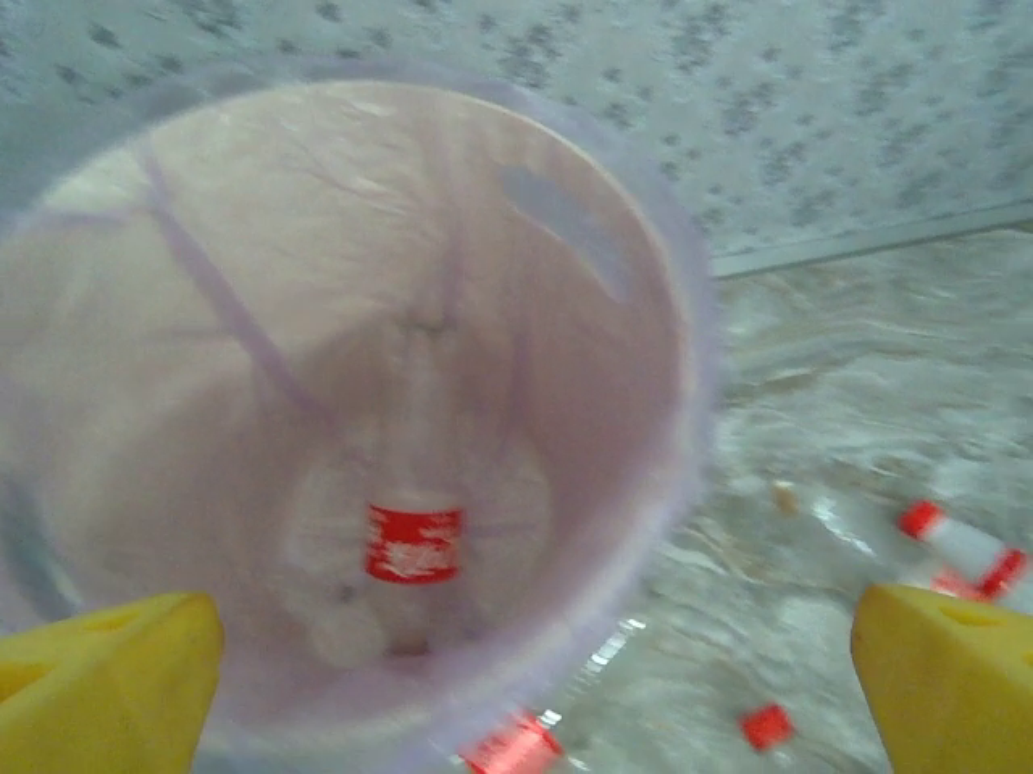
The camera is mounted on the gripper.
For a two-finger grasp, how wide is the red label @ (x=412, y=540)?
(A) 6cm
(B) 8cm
(A) 6cm
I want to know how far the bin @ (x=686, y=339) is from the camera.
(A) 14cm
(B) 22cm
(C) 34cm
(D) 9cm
(B) 22cm
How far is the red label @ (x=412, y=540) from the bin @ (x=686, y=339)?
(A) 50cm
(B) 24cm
(B) 24cm
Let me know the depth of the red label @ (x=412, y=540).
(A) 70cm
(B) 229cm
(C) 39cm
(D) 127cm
(C) 39cm
